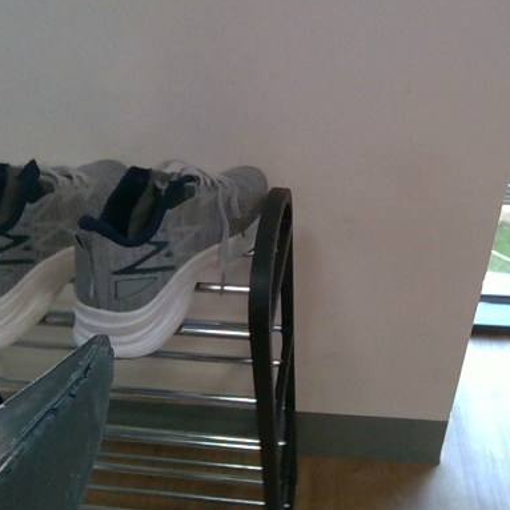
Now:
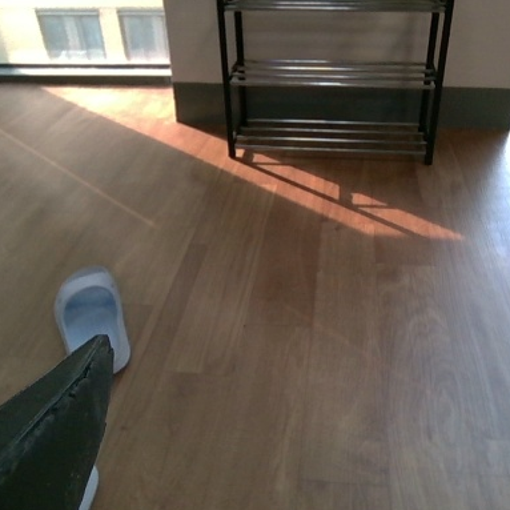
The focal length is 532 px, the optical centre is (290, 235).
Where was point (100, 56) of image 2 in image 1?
hidden
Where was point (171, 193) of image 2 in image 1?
hidden
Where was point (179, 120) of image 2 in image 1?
hidden
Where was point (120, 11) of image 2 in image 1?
hidden
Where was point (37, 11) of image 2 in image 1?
hidden
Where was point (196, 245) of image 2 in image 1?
hidden
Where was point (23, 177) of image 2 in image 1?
hidden
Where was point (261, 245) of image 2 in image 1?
hidden
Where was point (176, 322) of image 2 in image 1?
hidden
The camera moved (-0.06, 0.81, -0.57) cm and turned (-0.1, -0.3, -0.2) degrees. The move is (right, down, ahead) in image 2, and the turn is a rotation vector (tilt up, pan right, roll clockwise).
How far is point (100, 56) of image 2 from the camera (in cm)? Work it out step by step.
In image 1: hidden, so can't triangulate
Depth: about 167.2 cm
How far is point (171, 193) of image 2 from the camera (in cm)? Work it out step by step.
In image 1: hidden, so can't triangulate
Depth: about 117.0 cm
